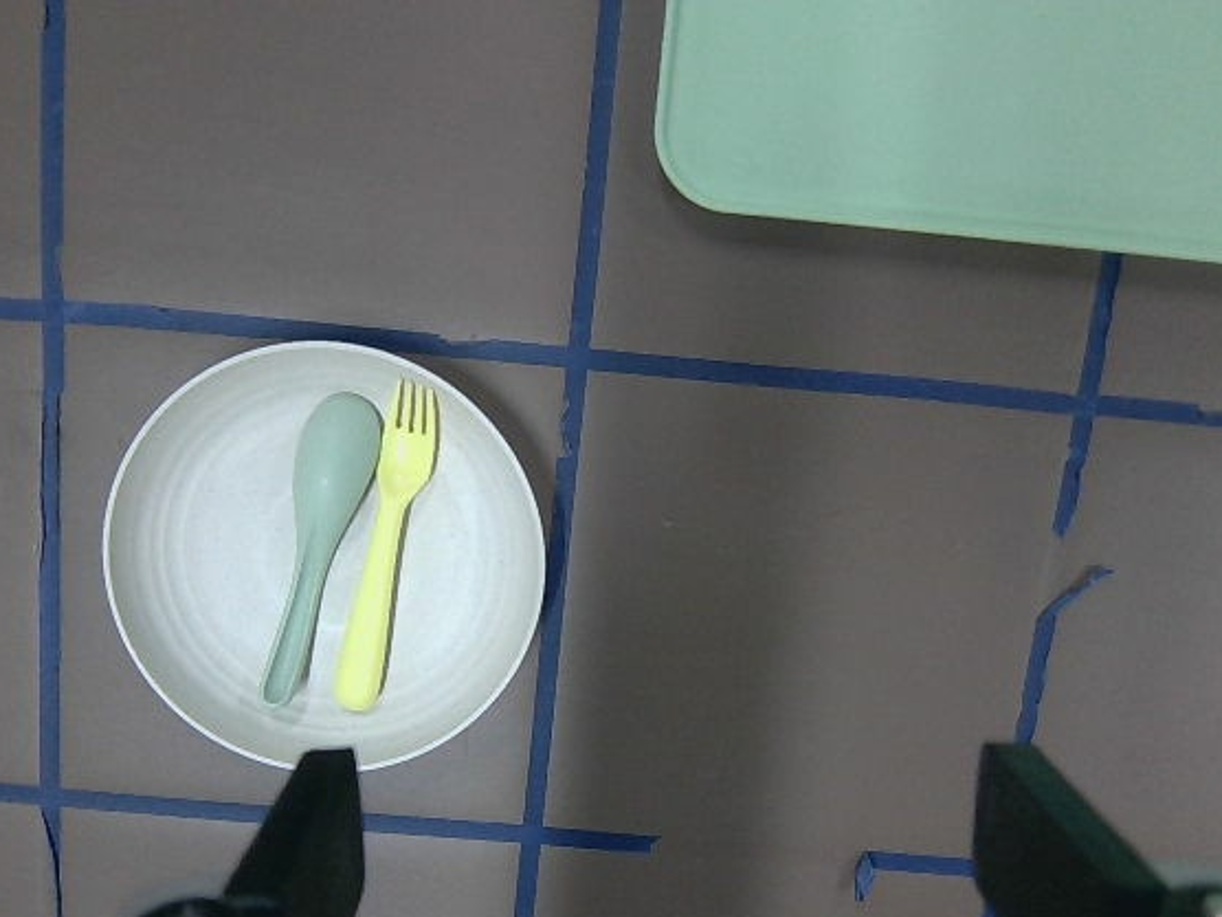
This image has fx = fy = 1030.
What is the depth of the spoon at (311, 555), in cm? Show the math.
Actual span ≈ 15.6 cm
Edges: (274, 705), (352, 394)
Apparent span = √((352 − 274)² + (705 − 394)²) = 321 px
Depth = focal length × actual span ÷ apparent span = 1030 × 15.6 ÷ 321 = 50.1 cm
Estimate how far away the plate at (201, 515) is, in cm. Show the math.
Actual span ≈ 20.1 cm
Edges: (104, 555), (543, 555)
Apparent span = 543 − 104 = 439 px
Depth = focal length × actual span ÷ apparent span = 1030 × 20.1 ÷ 439 = 47.2 cm
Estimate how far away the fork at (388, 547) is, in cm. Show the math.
Actual span ≈ 15.8 cm
Edges: (357, 712), (420, 386)
Apparent span = √((420 − 357)² + (712 − 386)²) = 332 px
Depth = focal length × actual span ÷ apparent span = 1030 × 15.8 ÷ 332 = 49.0 cm
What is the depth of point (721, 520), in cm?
49.0
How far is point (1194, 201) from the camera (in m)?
0.463
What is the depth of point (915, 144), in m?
0.457
